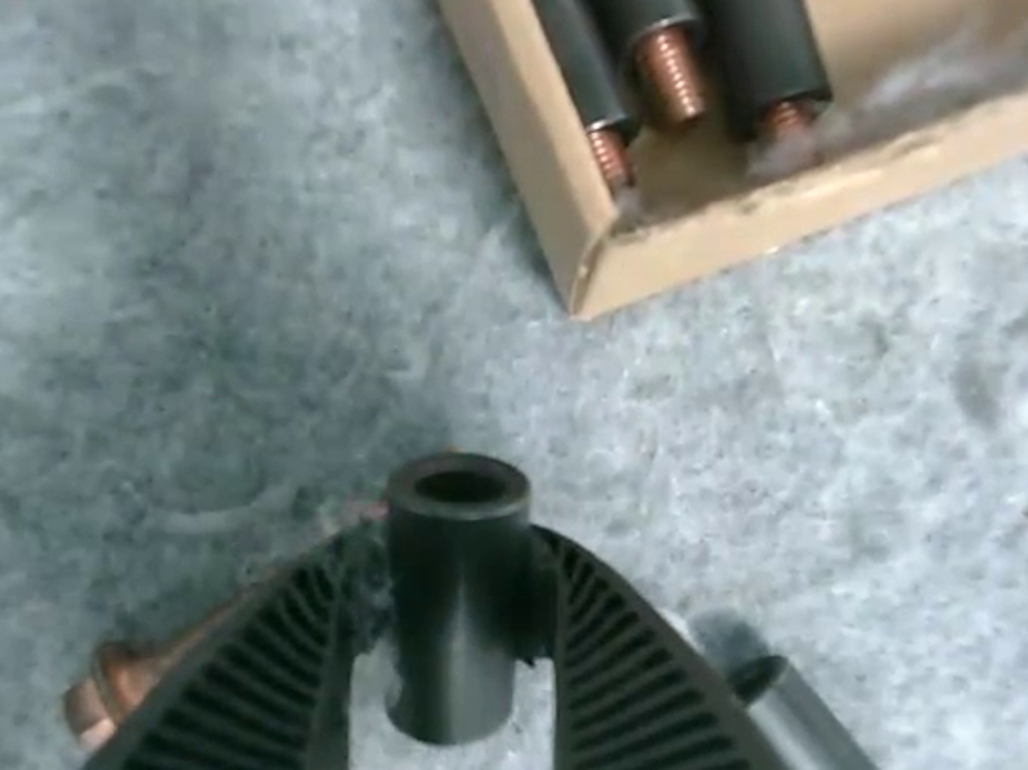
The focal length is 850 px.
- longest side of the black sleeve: 39 mm
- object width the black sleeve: 21 mm
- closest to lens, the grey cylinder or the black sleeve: The black sleeve
